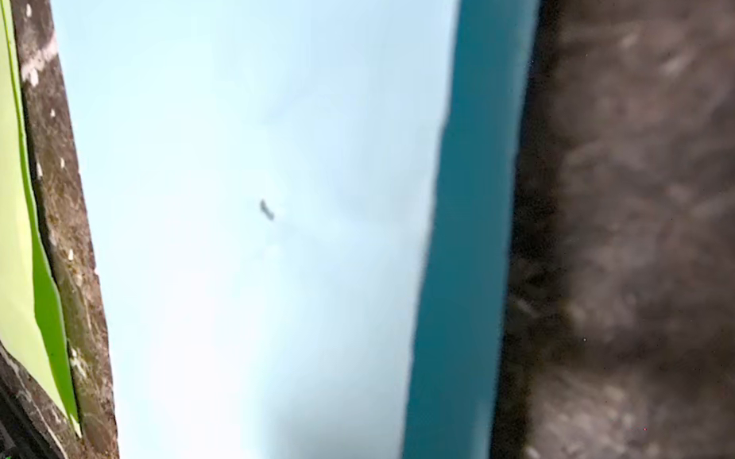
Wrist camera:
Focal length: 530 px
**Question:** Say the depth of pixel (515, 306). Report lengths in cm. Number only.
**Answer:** 7.8

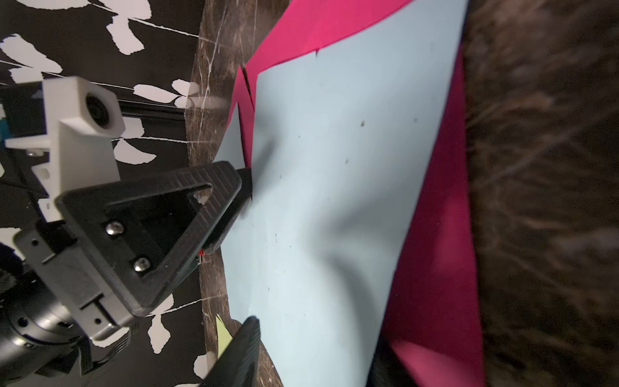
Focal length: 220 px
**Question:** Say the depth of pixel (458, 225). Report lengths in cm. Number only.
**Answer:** 6.1

